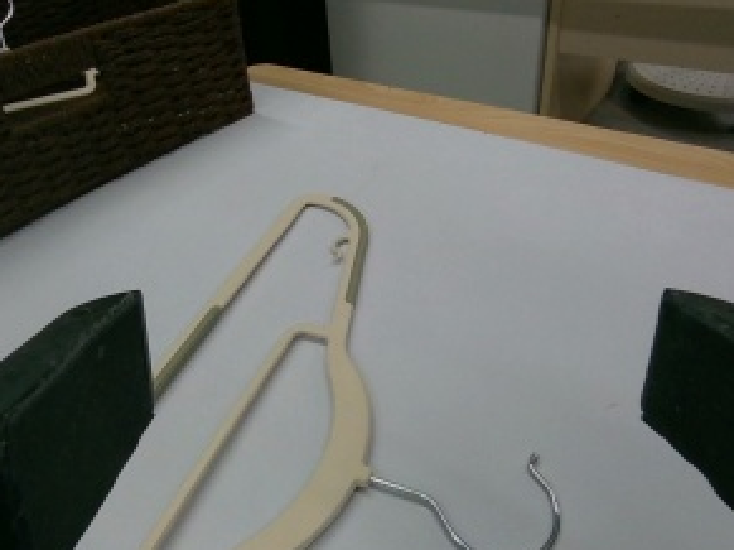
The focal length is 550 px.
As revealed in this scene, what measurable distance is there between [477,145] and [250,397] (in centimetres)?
29.8

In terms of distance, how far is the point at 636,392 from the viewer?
26.2 centimetres

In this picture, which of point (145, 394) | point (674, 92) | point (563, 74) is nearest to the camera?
point (145, 394)

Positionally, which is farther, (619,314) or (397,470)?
(619,314)

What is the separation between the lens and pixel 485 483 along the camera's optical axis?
23.3 centimetres

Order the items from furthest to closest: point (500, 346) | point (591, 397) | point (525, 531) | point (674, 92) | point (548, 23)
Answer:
point (674, 92), point (548, 23), point (500, 346), point (591, 397), point (525, 531)

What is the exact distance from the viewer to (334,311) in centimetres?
31.8

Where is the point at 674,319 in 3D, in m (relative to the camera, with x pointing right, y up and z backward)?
(0.048, -0.007, -0.087)

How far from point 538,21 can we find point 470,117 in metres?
1.036

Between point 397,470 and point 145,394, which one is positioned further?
point 397,470

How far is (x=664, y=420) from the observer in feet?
0.300

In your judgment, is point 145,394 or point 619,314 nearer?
point 145,394

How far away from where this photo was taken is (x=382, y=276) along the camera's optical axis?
0.344 metres

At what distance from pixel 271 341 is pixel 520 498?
5.99 inches

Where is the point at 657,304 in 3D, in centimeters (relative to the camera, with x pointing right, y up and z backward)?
(15.9, -1.6, -30.5)

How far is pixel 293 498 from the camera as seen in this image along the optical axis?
0.765 ft

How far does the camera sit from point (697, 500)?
0.721ft

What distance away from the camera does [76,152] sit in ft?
1.426

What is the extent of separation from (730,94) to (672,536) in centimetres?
180.3

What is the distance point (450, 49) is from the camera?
1.567 m

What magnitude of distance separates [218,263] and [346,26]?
1.547 metres

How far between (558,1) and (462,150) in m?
1.137

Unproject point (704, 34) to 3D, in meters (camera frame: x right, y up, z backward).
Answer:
(0.749, 0.535, -1.238)
